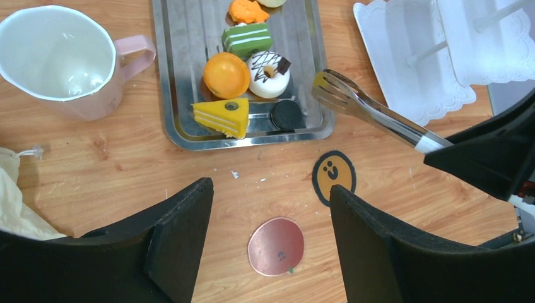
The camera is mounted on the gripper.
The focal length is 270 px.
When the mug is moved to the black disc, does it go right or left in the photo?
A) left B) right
B
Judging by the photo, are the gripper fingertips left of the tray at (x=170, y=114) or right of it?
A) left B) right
B
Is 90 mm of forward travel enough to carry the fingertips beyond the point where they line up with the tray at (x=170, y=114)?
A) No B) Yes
A
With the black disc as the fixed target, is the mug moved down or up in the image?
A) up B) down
B
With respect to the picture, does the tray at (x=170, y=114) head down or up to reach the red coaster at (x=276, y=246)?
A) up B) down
B
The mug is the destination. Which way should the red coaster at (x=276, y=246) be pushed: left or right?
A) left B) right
A
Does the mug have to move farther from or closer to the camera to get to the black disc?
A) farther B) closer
A
